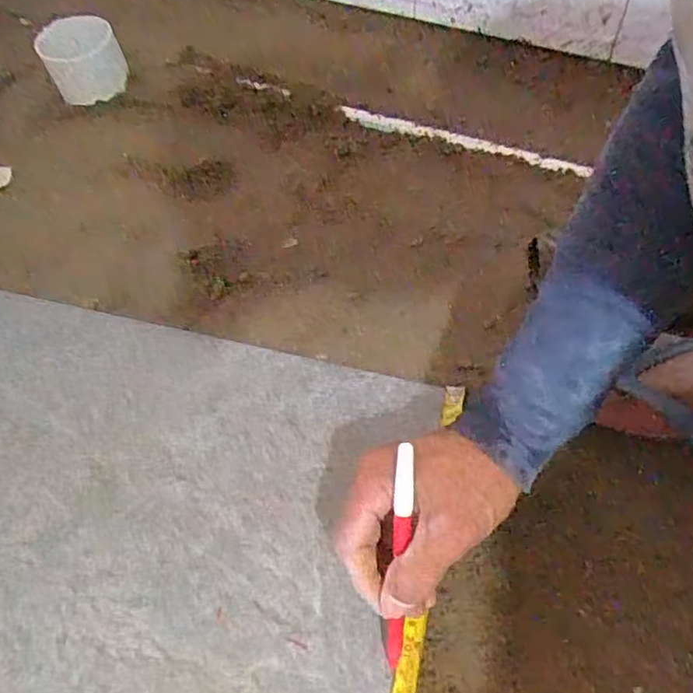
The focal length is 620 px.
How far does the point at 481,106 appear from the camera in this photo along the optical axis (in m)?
0.789

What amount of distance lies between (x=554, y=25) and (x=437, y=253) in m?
0.335

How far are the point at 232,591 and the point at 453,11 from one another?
0.721 meters

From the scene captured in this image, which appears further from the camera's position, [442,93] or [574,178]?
[442,93]

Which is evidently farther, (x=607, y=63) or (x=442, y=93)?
(x=442, y=93)

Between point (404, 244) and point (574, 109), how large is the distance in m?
0.285

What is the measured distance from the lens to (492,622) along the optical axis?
15.94 inches

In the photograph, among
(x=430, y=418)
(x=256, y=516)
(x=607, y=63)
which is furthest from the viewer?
(x=607, y=63)

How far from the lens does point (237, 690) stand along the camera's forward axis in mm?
373

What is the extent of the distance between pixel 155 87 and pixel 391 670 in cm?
71.9

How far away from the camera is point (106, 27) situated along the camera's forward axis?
76.8 centimetres

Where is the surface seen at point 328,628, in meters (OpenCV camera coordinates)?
(-0.011, 0.180, 0.392)

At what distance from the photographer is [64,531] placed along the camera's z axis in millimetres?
440

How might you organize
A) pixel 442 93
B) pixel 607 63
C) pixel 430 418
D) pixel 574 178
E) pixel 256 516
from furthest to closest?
pixel 442 93 → pixel 607 63 → pixel 574 178 → pixel 430 418 → pixel 256 516

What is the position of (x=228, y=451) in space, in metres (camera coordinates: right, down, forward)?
(-0.092, 0.081, 0.478)

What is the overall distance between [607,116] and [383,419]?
0.480m

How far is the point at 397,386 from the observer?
20.07 inches

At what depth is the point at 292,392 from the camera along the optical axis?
50.5 centimetres

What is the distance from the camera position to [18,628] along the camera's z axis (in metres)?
0.399

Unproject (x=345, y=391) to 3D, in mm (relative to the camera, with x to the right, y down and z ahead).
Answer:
(-1, 37, 506)

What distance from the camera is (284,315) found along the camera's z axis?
0.587 m

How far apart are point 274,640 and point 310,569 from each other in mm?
49

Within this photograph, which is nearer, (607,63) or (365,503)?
(365,503)
